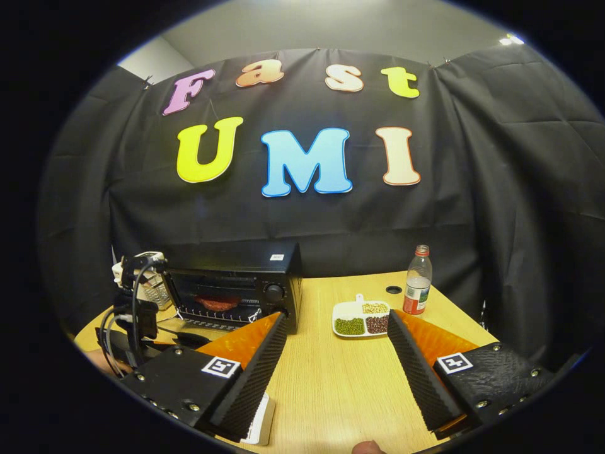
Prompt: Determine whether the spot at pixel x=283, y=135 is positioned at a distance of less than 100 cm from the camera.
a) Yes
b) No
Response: a)

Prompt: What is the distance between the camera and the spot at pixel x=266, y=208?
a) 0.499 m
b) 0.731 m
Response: b)

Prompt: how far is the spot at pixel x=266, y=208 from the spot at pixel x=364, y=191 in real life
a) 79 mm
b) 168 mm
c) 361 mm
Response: c)

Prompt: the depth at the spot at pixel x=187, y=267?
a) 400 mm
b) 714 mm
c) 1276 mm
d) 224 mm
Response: a)

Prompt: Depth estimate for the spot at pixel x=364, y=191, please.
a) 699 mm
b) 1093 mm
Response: a)

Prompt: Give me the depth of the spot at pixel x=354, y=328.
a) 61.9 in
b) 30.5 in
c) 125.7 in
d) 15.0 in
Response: d)

